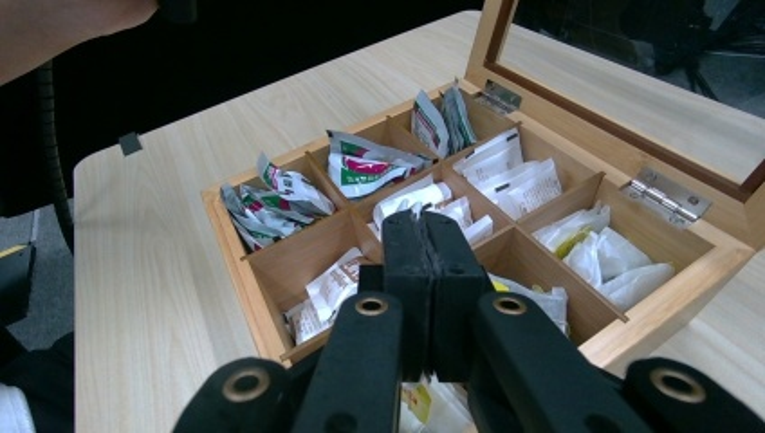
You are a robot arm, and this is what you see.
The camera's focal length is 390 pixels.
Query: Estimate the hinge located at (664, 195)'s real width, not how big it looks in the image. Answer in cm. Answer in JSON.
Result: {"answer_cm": 1.7}
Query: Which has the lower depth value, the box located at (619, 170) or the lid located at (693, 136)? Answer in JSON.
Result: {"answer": "box"}
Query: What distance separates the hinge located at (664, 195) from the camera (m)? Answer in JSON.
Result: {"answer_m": 0.220}
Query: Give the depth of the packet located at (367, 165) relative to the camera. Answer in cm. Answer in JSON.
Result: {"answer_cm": 27.9}
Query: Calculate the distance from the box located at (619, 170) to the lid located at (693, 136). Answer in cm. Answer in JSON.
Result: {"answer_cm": 19.4}
